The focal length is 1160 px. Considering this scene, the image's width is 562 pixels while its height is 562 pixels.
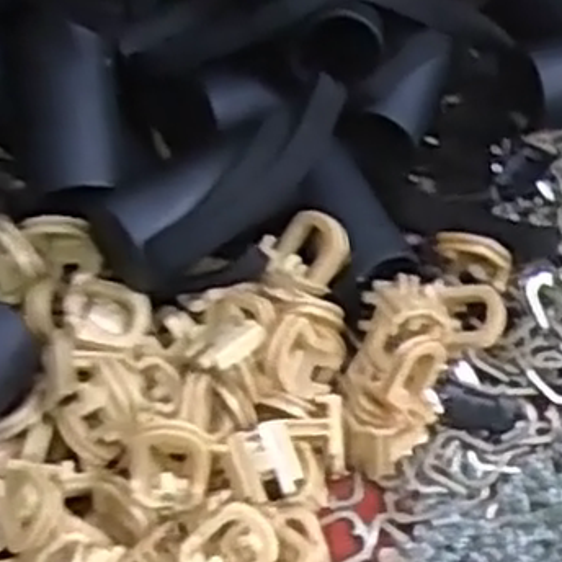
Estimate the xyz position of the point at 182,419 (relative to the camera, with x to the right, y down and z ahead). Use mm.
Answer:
(-28, 40, 336)

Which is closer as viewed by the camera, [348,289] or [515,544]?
[515,544]

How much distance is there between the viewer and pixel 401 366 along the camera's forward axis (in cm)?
34.8

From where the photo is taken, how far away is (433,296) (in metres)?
0.373

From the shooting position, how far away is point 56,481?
33.6 centimetres

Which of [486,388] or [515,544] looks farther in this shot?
[486,388]

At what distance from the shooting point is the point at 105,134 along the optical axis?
0.366m

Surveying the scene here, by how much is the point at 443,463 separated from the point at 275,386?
0.059 metres

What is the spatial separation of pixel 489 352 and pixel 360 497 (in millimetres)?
63

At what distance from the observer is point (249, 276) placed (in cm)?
35.7

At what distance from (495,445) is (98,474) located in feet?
0.401

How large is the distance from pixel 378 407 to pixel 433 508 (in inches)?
1.43

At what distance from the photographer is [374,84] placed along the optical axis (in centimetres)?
38.8

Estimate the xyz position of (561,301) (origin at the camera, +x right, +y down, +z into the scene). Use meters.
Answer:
(0.093, 0.007, 0.379)

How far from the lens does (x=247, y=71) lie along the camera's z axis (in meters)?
0.387

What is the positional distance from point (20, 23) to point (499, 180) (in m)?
0.168

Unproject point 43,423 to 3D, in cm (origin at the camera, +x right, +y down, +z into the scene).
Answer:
(-7.0, 4.2, 34.8)

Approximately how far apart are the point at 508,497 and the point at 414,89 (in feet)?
0.465

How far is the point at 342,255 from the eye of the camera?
359 mm

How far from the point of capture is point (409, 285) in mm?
359
